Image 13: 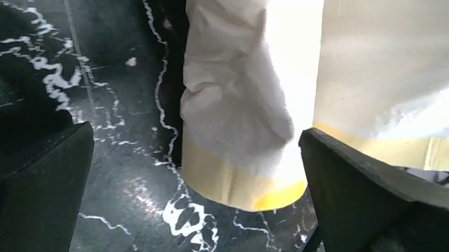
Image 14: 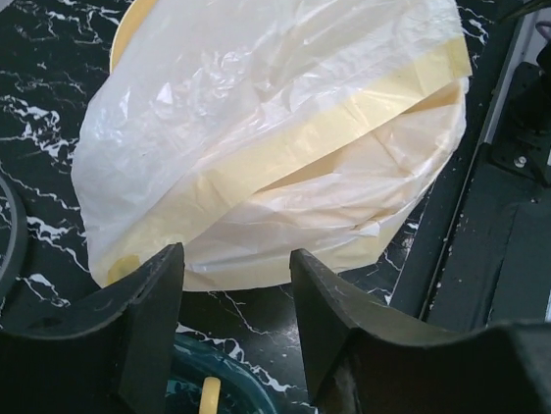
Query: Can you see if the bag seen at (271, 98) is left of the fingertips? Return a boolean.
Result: false
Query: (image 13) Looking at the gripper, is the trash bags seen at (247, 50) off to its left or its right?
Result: Right, that's it.
